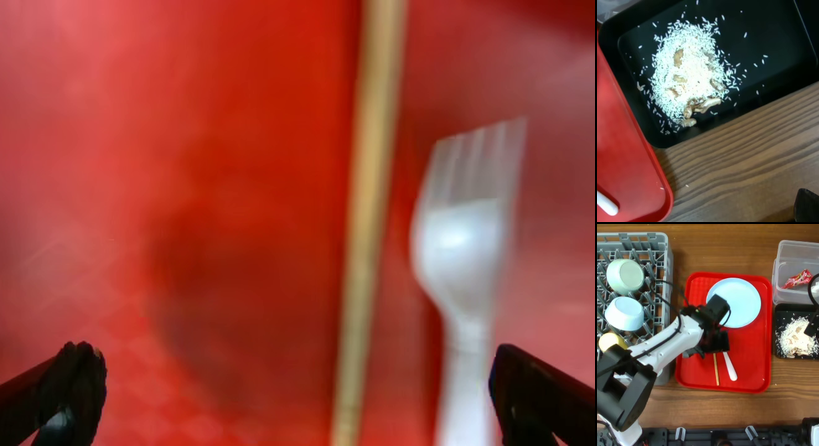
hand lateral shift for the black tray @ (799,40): 14.6 cm right
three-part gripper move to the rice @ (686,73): 0.7 cm left, 0.2 cm up, 23.8 cm forward
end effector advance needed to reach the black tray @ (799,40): 23.8 cm
